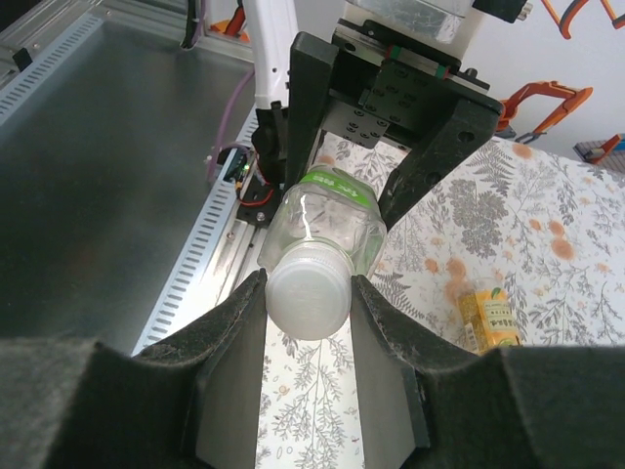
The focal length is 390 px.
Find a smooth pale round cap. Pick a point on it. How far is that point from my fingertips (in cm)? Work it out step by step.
Where the fingertips would meet: pixel (309, 282), depth ≈ 14.9 cm
Smooth pale round cap: pixel (309, 285), depth ≈ 13.9 cm
Forward = object depth - fingertip depth = 13.9 - 14.9 = -1.0 cm
Right of the fingertips ≈ 0.0 cm
Down from the fingertips ≈ 0.0 cm
Total distance = sqrt(forward^2 + right^2 + down^2) = sqrt((-1.0)^2 + 0.0^2 + 0.0^2) = 1.0 cm
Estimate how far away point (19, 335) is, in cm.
42.8
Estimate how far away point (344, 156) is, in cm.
65.5
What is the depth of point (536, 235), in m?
0.63
